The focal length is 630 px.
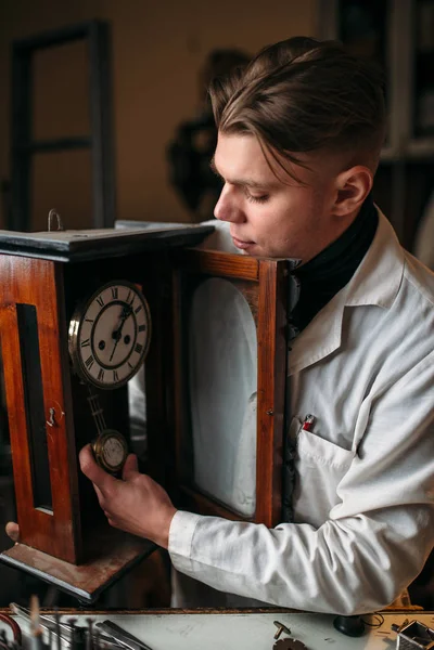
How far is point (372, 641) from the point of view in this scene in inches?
36.3

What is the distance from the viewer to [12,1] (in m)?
3.38

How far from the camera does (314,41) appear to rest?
899 mm

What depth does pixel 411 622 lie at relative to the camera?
2.89 ft

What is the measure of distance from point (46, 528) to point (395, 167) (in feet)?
8.82

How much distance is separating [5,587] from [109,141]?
1.39 meters

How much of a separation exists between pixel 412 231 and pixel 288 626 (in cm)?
262

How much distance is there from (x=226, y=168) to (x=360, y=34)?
2.59 metres

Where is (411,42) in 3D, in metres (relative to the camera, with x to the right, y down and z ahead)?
(0.91, -1.33, 2.96)

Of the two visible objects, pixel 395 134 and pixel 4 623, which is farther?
pixel 395 134

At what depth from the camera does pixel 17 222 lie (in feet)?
7.87

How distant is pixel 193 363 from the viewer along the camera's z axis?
3.76ft

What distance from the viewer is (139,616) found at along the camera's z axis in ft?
3.14

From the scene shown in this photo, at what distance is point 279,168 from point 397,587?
2.00ft

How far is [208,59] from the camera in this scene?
3.32 meters

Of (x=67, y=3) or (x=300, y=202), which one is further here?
(x=67, y=3)

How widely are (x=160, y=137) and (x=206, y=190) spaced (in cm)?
48

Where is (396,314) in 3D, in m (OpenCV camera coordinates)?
(0.27, -0.02, 0.94)

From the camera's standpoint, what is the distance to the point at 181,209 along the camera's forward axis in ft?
11.6

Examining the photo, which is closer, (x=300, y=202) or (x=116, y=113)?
(x=300, y=202)

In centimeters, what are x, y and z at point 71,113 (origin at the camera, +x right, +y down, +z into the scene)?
(-79, -115, 342)
